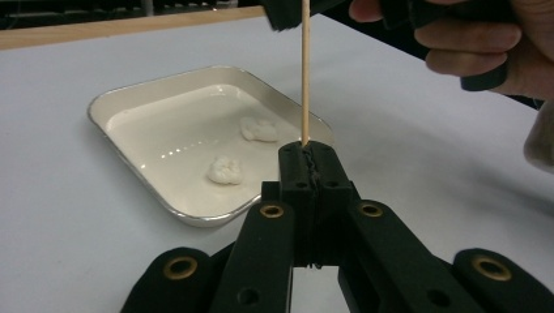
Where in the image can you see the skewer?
(305, 71)

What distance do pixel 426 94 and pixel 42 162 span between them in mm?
420

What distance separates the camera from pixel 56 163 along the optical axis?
185 mm

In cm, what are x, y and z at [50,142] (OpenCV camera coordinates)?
(-15.8, -0.9, 19.6)

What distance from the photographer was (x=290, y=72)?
0.35 meters

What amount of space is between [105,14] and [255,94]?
6.399ft

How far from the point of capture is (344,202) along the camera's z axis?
0.07m

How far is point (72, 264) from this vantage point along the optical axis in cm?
14.2

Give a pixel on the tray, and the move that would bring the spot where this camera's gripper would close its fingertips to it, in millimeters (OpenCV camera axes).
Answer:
(118, 104), offset (-137, -48, 113)

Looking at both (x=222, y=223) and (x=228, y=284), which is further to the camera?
(x=222, y=223)

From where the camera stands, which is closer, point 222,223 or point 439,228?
point 222,223

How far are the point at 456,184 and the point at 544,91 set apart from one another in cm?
10.1

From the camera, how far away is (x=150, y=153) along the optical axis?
0.20 meters

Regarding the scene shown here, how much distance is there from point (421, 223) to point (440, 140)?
136mm

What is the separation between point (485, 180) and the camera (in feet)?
0.87

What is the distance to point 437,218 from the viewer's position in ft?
0.71

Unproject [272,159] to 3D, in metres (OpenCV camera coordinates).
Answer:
(-0.003, 0.003, 0.225)

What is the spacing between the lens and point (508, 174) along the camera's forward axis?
0.28m

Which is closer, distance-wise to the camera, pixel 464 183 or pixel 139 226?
pixel 139 226
